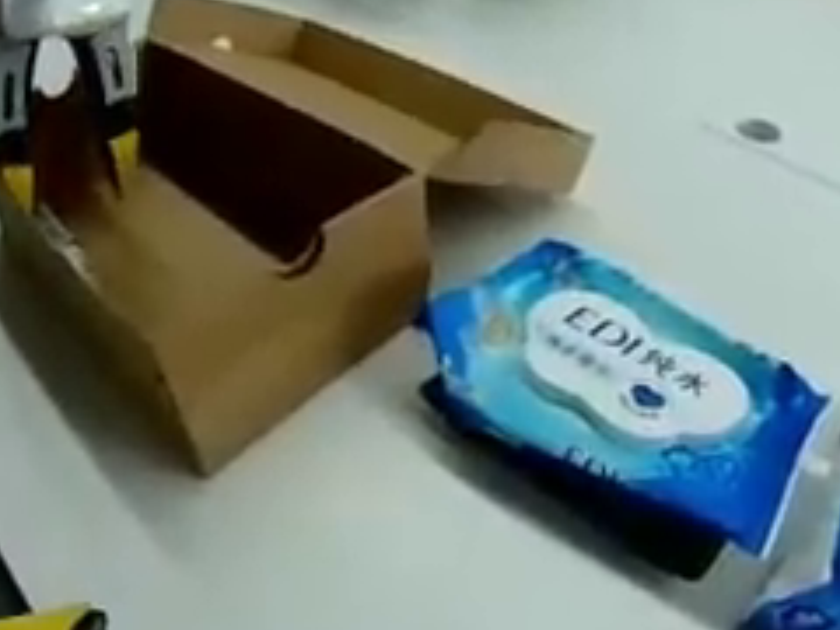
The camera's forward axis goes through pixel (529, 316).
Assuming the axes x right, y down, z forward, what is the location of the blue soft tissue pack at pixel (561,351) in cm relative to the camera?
(1.5, 2.5, 32.7)
